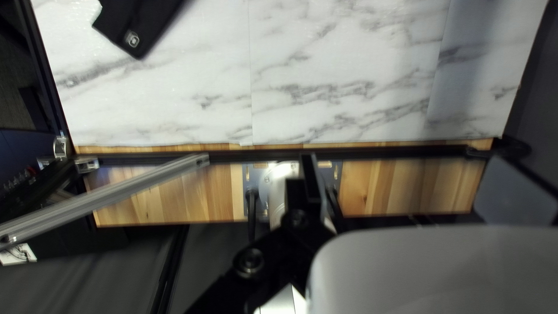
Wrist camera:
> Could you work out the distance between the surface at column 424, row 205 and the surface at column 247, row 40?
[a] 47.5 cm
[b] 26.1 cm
a
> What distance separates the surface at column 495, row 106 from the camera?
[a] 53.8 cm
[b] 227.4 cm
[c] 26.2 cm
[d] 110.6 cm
a
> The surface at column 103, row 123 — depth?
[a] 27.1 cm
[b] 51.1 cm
b
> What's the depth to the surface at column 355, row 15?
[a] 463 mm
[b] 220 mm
a
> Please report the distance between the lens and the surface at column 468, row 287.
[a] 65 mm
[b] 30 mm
a
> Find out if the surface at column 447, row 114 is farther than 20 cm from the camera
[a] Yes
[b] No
a
